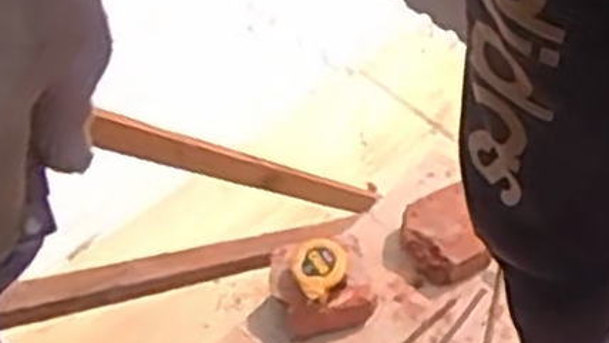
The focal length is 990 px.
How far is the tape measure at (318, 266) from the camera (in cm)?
114.1
